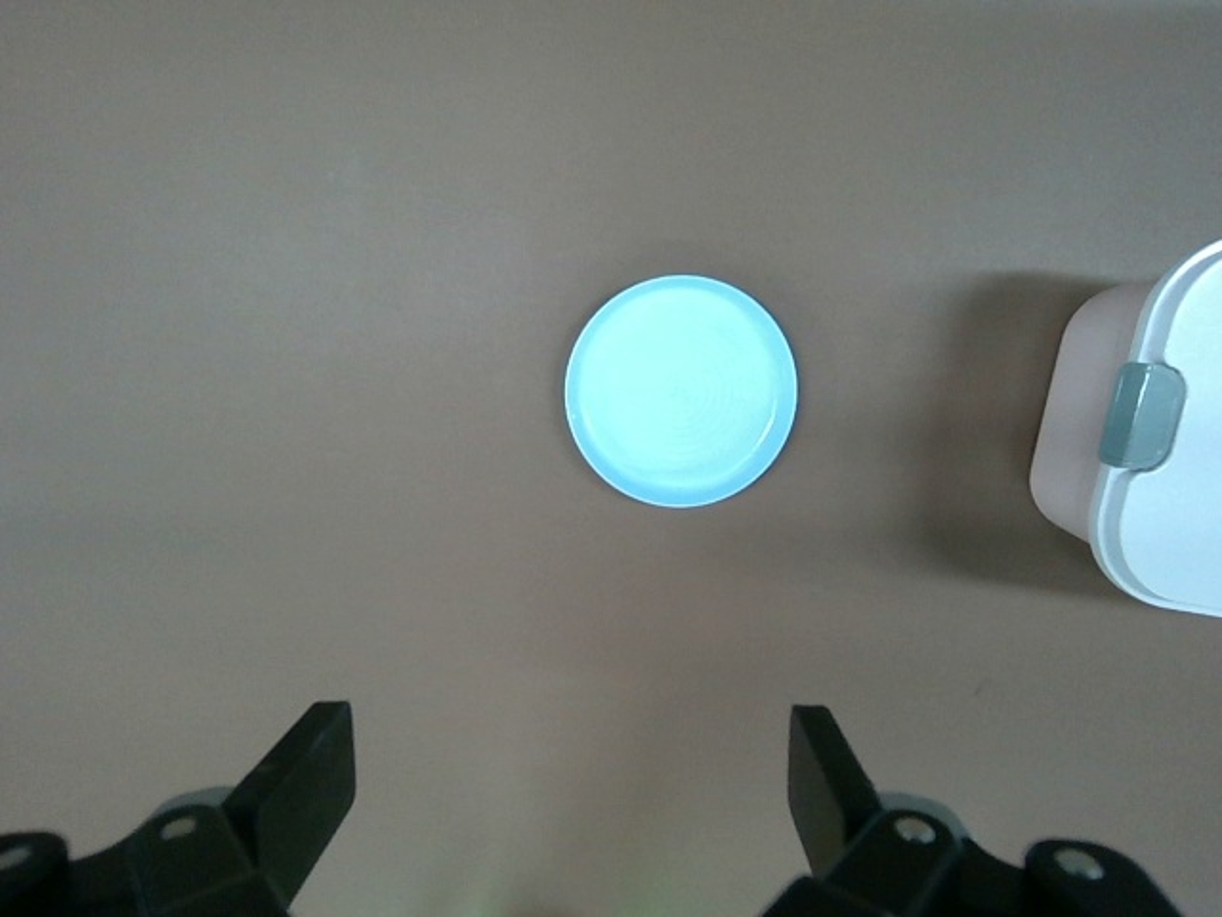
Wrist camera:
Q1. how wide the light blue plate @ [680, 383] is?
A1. 0.185 metres

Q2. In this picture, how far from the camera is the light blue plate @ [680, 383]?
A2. 0.605 metres

